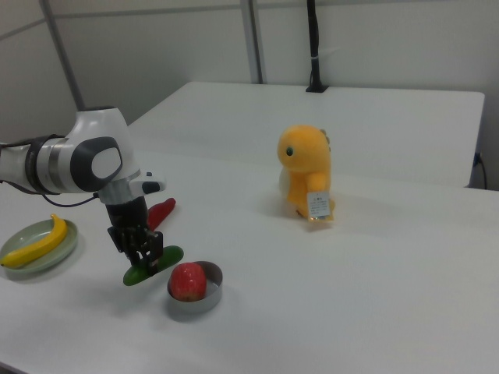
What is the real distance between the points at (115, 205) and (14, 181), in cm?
19.0
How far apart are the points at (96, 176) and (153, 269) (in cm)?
26.8
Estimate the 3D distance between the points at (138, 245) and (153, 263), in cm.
5.4
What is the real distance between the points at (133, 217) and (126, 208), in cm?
2.4
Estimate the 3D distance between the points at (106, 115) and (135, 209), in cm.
18.8
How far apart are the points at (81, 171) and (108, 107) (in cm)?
13.9
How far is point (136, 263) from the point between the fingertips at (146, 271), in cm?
2.7
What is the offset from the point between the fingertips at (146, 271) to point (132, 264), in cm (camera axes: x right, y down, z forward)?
-2.7, -1.5, -0.2
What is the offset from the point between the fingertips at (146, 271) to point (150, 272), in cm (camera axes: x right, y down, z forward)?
1.6, -0.4, -2.9
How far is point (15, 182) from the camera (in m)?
0.800
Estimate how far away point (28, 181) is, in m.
0.803
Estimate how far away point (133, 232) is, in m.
0.942
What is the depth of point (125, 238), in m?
0.955
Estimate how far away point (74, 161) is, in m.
0.762
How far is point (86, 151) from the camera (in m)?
0.773
